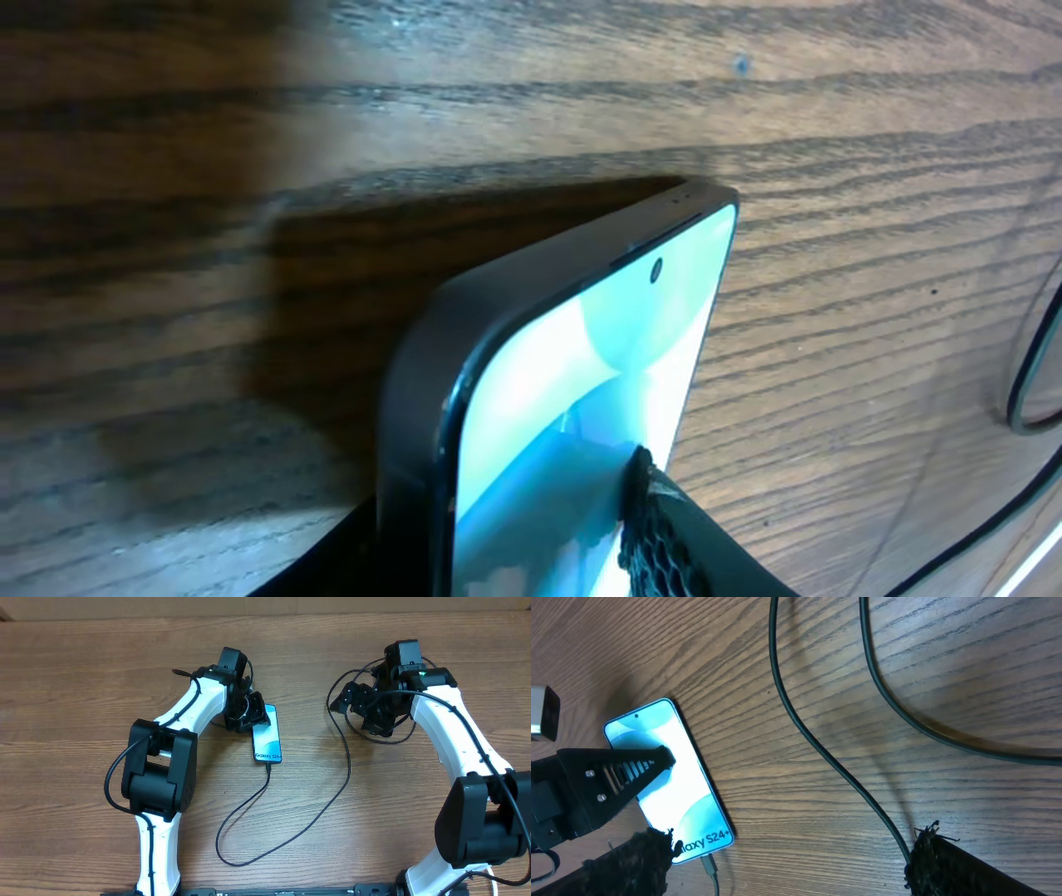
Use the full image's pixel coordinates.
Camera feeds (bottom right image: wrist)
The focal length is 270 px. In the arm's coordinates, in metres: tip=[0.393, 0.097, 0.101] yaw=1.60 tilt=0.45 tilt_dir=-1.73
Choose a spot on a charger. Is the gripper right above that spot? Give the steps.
Charger: at (773, 638)
Spot straight below the gripper: (862, 747)
Offset right in the image ≈ -0.062 m
Offset up in the image ≈ 0.071 m
Image right, in the arm's axes = (cos(yaw), sin(yaw)) = (cos(1.60), sin(1.60)) = (-0.029, 1.000)
Image up, in the arm's axes = (-sin(yaw), cos(yaw)) = (-1.000, -0.029)
Move = offset right × image right + offset up × image up = -0.062 × (-0.029, 1.000) + 0.071 × (-1.000, -0.029) = (-0.069, -0.064) m
Target = tip + move = (0.393, 0.097) + (-0.069, -0.064) = (0.324, 0.033) m
Length of the move = √((-0.069)² + (-0.064)²) = 0.094 m
Lined up (within 0.02 m)? 0.094 ≥ 0.02, so no
